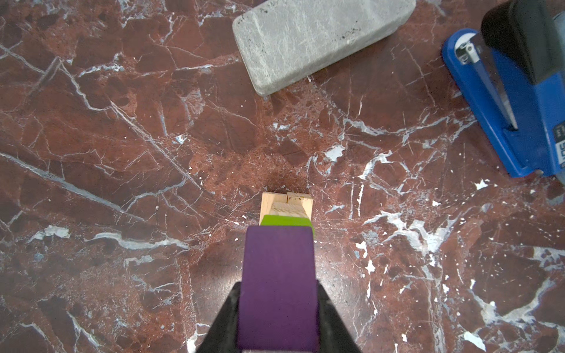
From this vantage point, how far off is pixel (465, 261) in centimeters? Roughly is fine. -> approximately 21cm
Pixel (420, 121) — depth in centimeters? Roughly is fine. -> approximately 21cm
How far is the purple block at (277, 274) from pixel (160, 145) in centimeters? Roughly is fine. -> approximately 21cm
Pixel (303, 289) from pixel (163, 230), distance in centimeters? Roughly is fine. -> approximately 21cm
